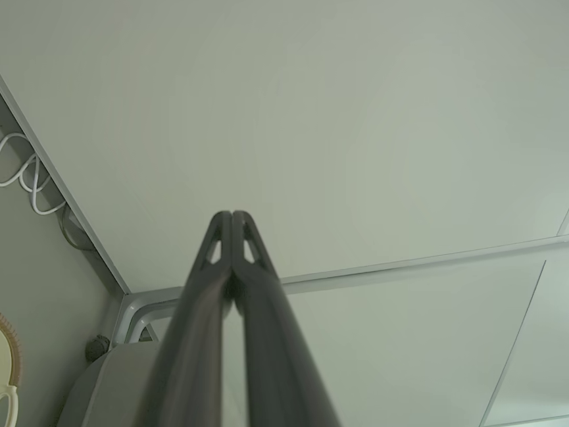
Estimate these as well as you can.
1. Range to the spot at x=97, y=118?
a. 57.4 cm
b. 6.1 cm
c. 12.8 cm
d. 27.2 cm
a.
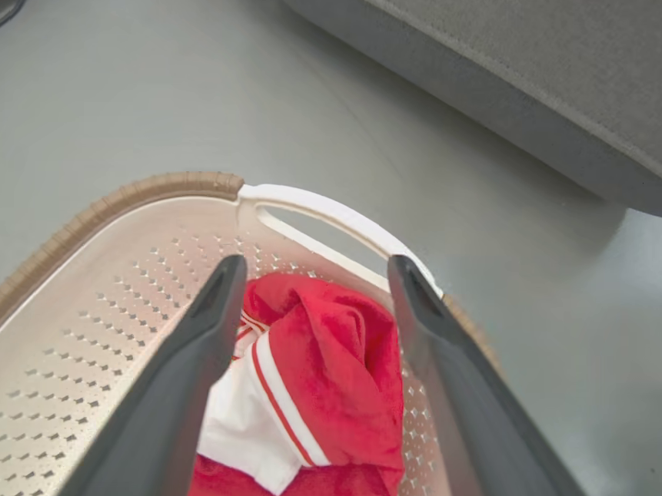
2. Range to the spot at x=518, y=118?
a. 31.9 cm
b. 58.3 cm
a.
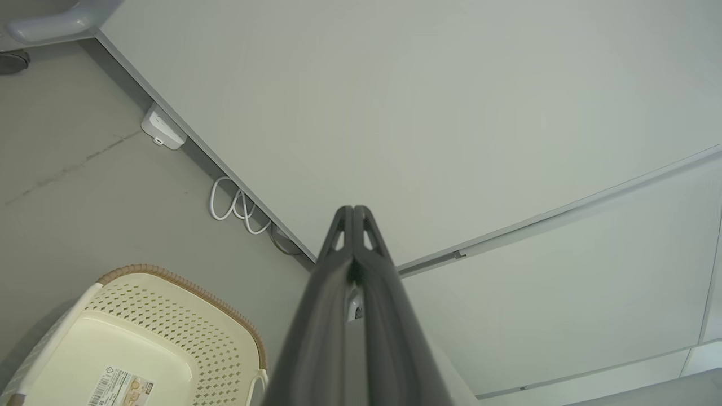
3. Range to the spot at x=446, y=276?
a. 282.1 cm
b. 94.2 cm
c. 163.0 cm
b.
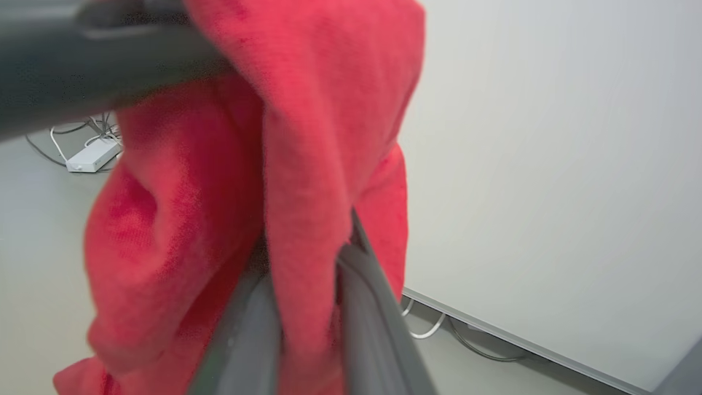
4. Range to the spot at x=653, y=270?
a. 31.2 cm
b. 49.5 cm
b.
